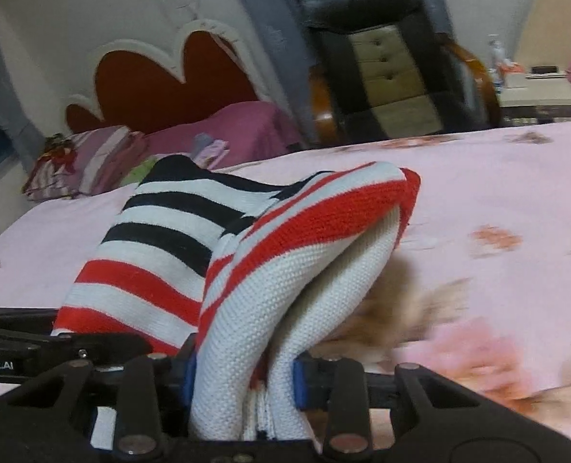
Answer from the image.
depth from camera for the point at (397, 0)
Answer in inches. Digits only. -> 38.5
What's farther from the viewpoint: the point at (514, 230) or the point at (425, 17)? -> point at (425, 17)
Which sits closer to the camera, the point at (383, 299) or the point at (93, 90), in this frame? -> point at (383, 299)
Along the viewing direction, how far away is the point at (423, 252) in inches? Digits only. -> 10.3
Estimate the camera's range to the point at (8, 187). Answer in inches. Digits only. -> 63.5
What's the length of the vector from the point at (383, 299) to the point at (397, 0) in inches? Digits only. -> 45.1
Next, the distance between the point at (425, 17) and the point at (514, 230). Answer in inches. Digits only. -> 43.1
